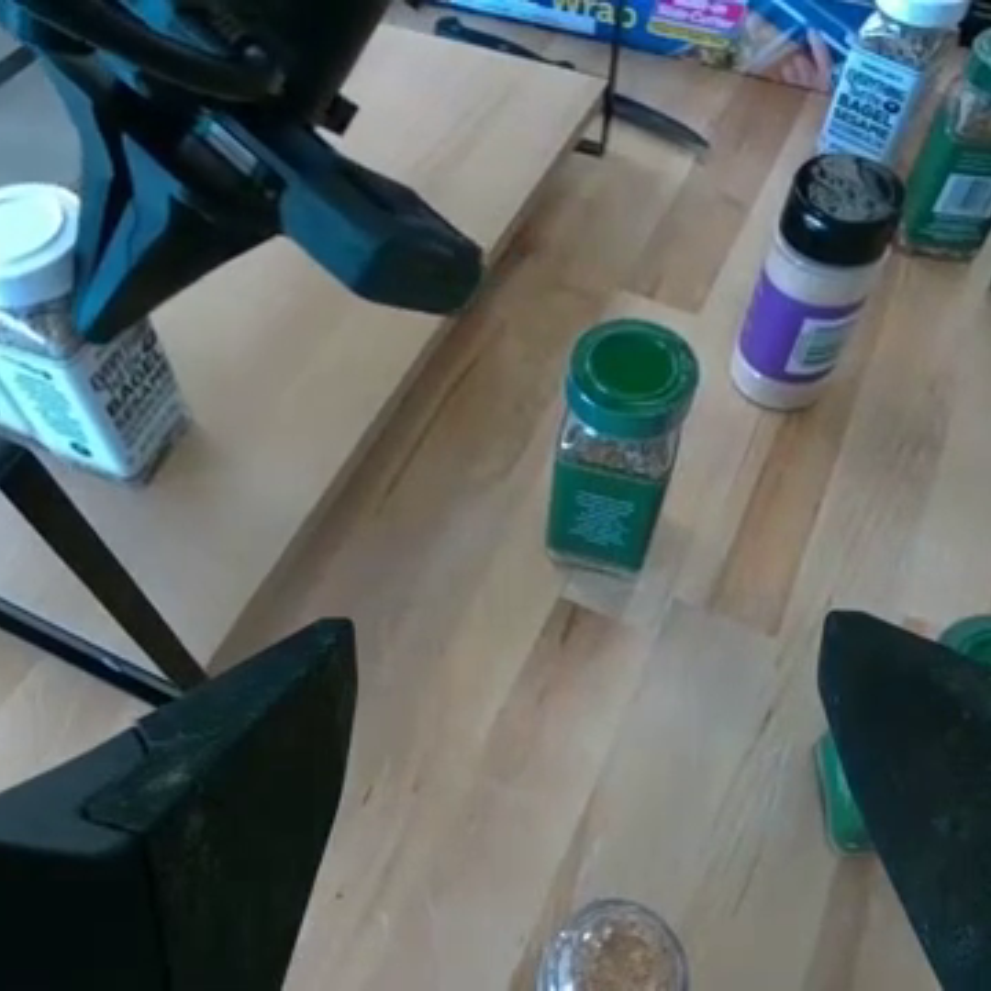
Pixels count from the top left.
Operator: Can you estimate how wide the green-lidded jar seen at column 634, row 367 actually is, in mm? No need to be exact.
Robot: 40 mm
